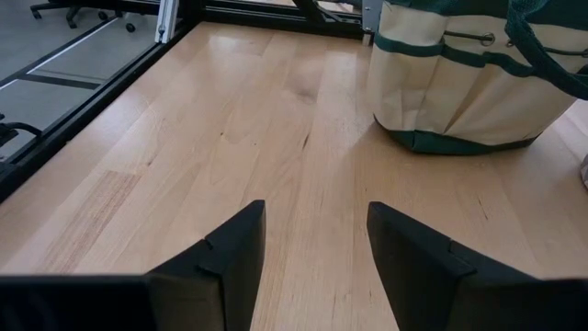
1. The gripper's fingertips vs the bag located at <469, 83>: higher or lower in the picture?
Lower.
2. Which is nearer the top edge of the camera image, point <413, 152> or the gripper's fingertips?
Point <413, 152>.
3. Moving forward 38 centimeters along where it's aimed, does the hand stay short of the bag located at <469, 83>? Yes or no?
No.
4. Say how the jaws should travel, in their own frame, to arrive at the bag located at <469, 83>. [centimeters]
13.9 to the right, then 3.1 up, then 16.4 forward
